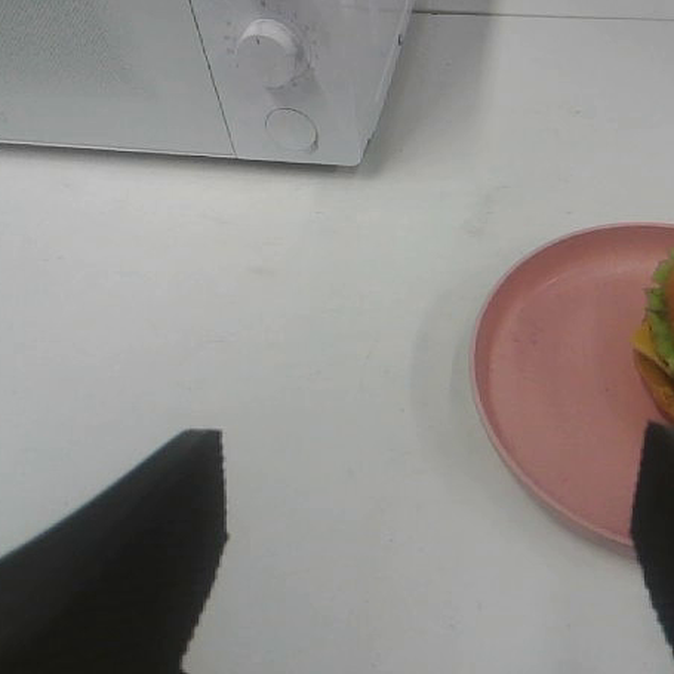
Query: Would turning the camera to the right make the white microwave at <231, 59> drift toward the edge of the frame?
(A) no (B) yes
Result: B
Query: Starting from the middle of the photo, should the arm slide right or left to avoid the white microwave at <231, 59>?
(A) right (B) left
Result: A
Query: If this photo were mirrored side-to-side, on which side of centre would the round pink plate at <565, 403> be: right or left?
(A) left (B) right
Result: A
